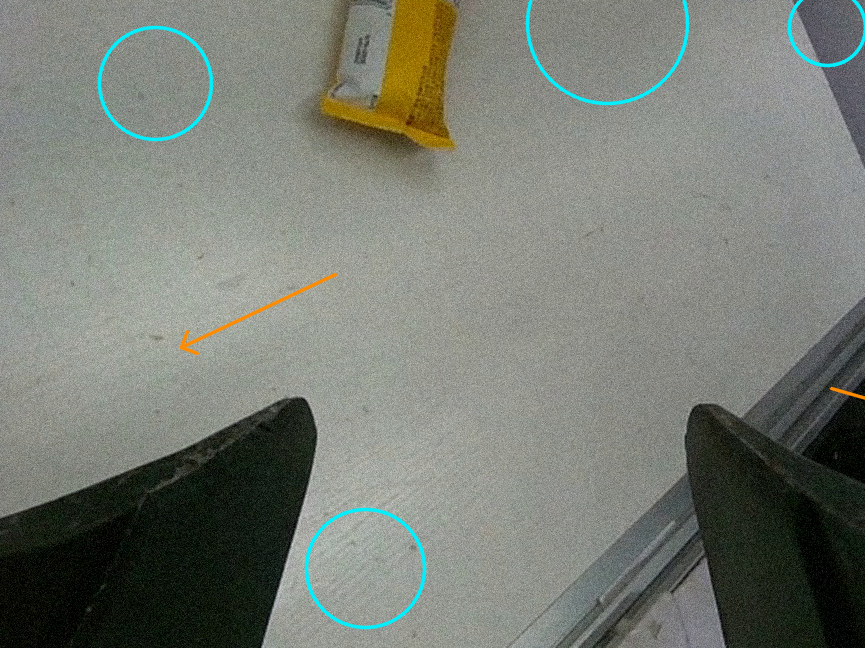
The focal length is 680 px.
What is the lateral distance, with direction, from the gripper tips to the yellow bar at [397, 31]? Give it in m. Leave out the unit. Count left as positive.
0.055
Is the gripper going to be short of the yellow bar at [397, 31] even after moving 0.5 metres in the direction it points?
no
